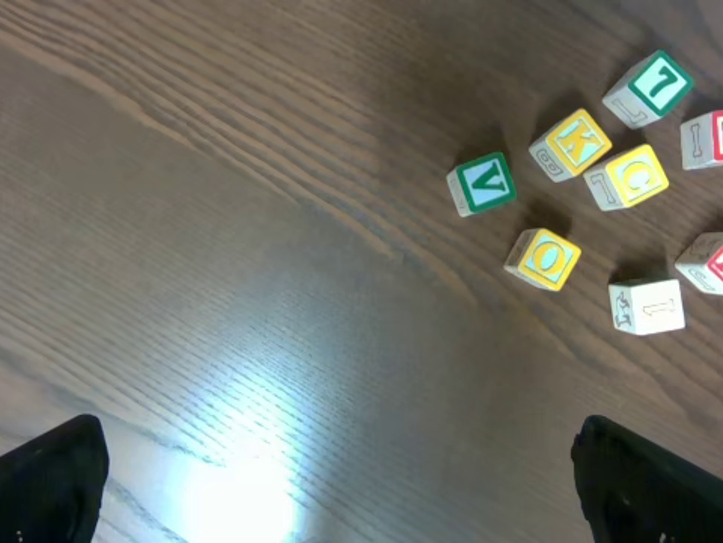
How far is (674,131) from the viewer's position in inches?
13.07

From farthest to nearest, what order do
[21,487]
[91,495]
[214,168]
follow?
1. [214,168]
2. [91,495]
3. [21,487]

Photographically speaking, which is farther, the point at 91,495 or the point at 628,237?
the point at 628,237

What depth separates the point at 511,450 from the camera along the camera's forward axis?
33.8 centimetres

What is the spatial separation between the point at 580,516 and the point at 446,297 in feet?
0.580

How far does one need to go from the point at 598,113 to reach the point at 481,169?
99 millimetres

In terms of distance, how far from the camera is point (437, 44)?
32.7 centimetres

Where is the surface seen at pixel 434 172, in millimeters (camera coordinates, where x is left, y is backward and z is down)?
(-48, -330, -66)

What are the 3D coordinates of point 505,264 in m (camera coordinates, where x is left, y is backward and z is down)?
(-0.095, -0.332, -0.005)

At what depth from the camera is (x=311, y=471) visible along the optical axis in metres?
0.336

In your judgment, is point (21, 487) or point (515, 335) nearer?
point (21, 487)

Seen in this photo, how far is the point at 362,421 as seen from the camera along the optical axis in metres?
0.335

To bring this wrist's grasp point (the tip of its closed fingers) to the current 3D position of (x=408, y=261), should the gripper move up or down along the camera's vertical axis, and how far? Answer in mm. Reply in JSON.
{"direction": "up", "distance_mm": 40}

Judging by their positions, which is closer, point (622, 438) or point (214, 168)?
point (622, 438)

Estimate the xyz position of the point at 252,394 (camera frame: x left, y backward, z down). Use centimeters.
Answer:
(7.6, -33.3, 8.4)

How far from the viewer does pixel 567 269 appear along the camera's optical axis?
0.997ft

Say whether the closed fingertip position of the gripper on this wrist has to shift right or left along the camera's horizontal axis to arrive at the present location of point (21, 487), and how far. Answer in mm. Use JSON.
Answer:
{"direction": "left", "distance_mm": 44}

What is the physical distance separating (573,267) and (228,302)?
22.2 centimetres

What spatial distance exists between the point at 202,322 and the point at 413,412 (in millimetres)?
157

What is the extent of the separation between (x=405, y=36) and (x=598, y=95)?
13.3 centimetres

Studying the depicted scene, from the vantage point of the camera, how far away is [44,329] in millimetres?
328

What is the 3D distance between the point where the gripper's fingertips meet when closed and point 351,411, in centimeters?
24.8

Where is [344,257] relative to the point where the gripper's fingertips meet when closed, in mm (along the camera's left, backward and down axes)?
(6, -236, -43)

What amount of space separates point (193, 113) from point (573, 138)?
0.799ft

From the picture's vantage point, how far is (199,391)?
0.332 meters

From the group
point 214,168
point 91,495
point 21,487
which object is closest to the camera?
point 21,487

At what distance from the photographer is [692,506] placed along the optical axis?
6.7cm
